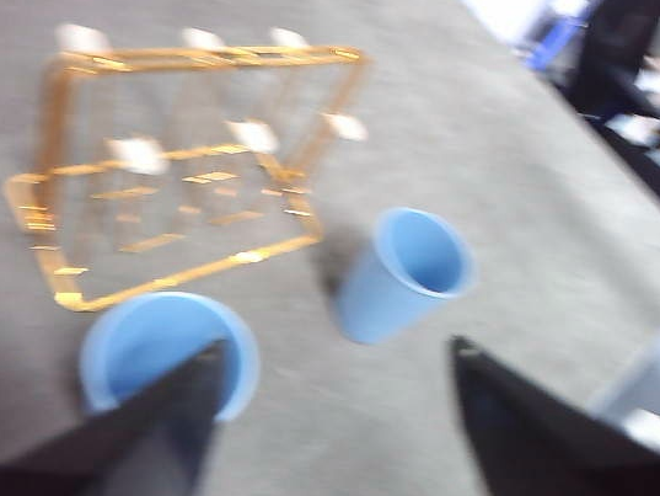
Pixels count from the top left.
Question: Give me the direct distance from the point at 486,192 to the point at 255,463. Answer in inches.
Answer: 18.1 inches.

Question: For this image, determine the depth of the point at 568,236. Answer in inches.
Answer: 28.5 inches.

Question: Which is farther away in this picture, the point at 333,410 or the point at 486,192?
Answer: The point at 486,192.

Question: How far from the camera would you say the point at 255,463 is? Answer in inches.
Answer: 15.4 inches.

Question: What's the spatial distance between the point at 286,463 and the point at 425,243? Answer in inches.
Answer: 7.8 inches.

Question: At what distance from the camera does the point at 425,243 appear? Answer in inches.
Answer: 17.9 inches.

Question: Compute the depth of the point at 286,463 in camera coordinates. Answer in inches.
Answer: 15.7 inches.

